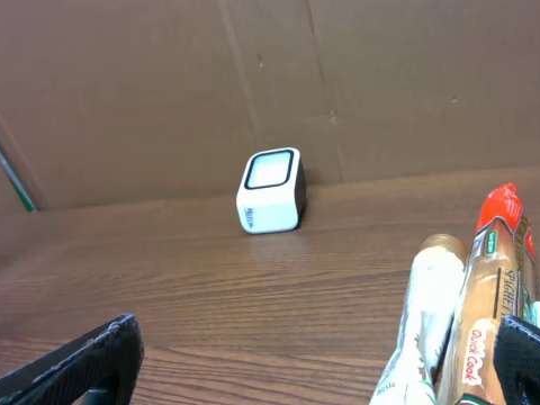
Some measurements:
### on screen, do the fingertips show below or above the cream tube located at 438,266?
In the shot, the fingertips are below the cream tube located at 438,266.

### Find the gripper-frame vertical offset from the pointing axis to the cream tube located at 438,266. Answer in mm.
Go 110mm down.

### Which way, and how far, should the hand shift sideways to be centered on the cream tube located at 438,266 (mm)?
Best guess: 104mm right.

